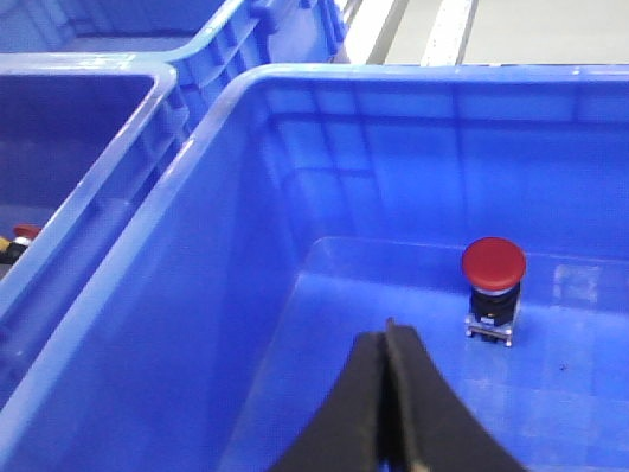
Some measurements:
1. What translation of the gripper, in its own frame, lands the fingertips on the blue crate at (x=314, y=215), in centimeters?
Shift 5.0 centimeters left, 8.9 centimeters down and 32.8 centimeters forward.
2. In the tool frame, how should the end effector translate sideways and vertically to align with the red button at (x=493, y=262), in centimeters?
The sideways and vertical offset from the gripper's axis to the red button at (x=493, y=262) is 6.8 centimeters right and 7.8 centimeters down.
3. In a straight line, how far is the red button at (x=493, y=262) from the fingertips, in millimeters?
239 millimeters away.
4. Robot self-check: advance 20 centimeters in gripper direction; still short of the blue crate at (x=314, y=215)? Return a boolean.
True
